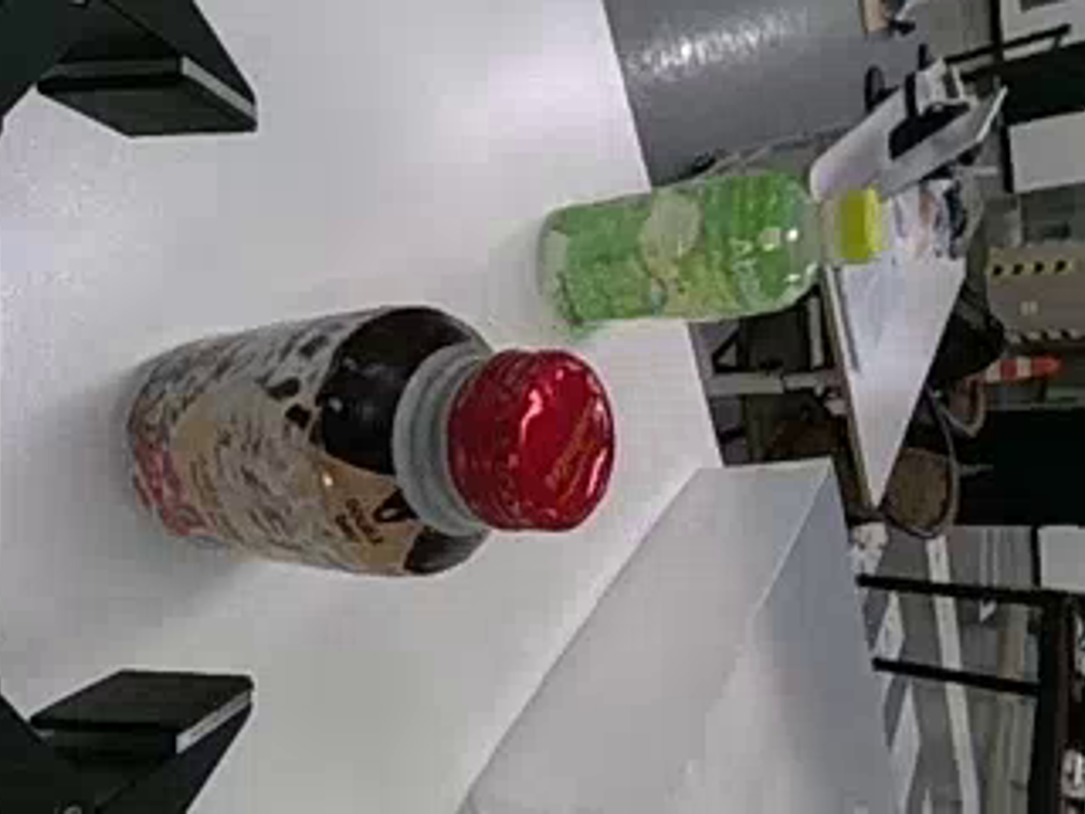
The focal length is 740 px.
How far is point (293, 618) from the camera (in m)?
0.24
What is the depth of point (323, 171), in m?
0.26
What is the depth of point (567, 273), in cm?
34.6
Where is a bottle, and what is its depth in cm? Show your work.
Position in the image: (354, 442)
Endpoints: (371, 313), (371, 571)
Size in the image = 571 - 313 = 258 px
Actual size ~ 5.7 cm
Depth = focal length * actual size / size in the image = 740 * 5.7 / 258 = 16.3 cm
